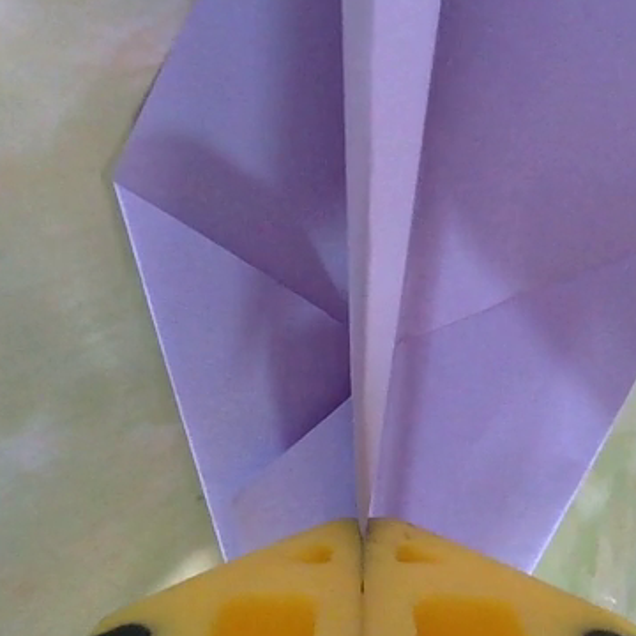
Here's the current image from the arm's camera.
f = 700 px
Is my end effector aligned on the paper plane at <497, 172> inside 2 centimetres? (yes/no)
no
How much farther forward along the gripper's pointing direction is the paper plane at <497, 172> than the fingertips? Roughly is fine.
1 centimetre
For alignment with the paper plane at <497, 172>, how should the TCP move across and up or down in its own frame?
right by 1.6 centimetres / up by 4.5 centimetres
